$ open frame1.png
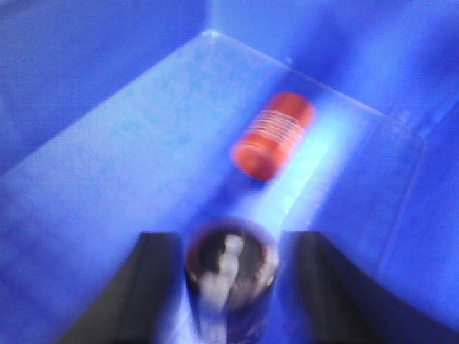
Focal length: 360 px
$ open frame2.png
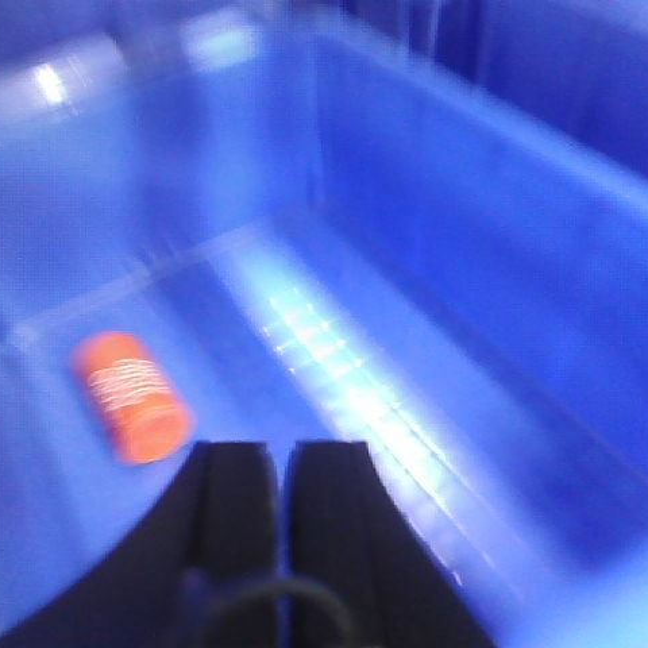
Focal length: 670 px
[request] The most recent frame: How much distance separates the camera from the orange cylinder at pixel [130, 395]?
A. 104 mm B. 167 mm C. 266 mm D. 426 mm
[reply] D. 426 mm
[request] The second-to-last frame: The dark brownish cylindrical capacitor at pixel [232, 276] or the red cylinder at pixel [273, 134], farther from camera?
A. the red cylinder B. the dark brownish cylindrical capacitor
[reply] A. the red cylinder
